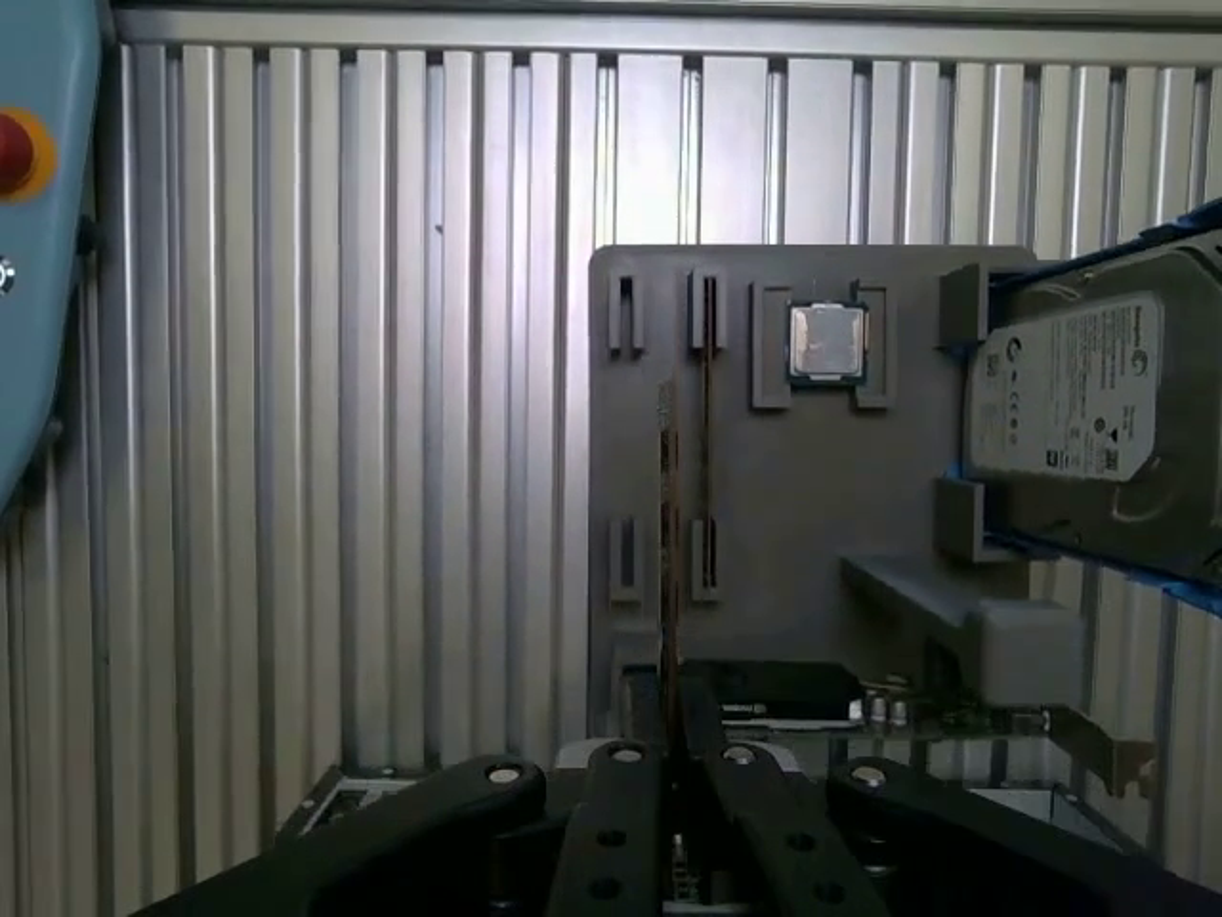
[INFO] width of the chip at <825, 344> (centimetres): 3.2
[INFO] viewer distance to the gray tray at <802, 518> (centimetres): 34.8
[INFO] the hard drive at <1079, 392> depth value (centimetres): 26.1
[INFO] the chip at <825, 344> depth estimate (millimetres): 331
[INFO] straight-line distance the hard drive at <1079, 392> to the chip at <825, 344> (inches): 4.0
